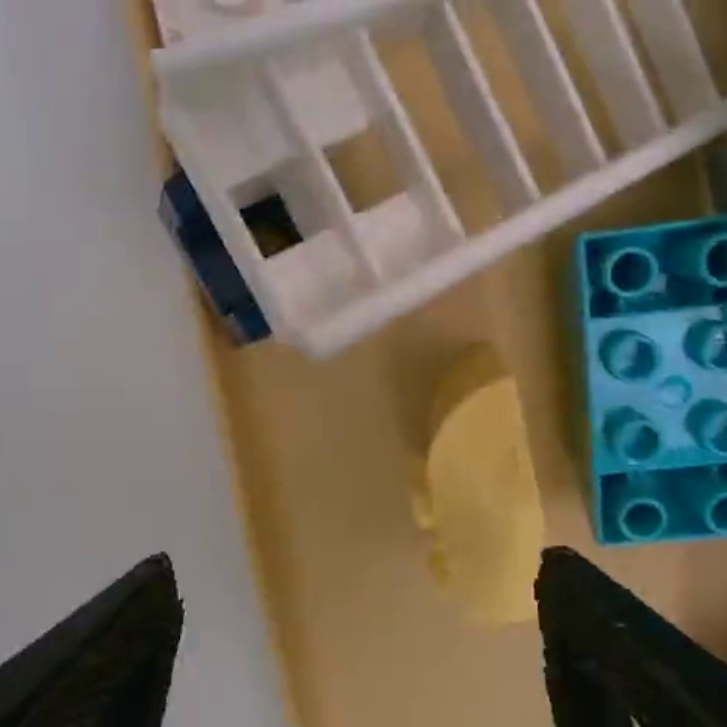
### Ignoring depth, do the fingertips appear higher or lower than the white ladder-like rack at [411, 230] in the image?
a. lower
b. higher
a. lower

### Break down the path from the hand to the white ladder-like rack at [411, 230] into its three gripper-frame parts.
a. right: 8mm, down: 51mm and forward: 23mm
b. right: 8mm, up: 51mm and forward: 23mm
b. right: 8mm, up: 51mm and forward: 23mm

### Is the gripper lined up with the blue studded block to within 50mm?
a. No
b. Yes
a. No

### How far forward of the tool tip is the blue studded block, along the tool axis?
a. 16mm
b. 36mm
b. 36mm

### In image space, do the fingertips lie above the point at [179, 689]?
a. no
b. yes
b. yes

